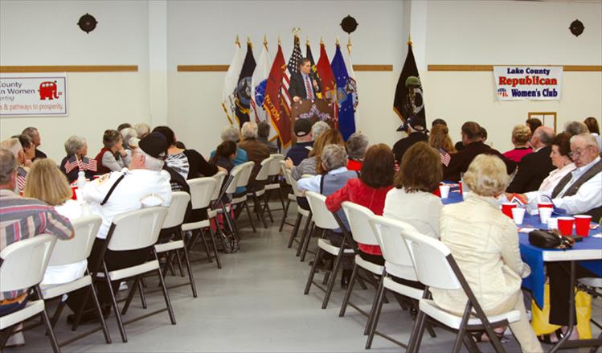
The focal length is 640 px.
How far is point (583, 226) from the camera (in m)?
3.186
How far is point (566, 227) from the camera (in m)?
3.198
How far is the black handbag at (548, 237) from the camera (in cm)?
298.0
